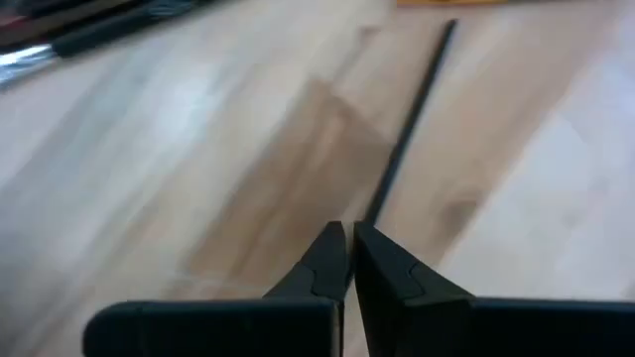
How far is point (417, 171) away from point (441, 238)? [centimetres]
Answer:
Around 2.8 centimetres.
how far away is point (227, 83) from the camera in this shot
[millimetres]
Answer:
Depth: 104 millimetres.
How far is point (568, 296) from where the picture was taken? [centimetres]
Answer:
I'd estimate 13.8 centimetres.
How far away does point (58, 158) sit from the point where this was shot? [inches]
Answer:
It's 3.7 inches away.
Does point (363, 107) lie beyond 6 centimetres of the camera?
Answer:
Yes
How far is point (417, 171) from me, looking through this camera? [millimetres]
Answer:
Maybe 120 millimetres.
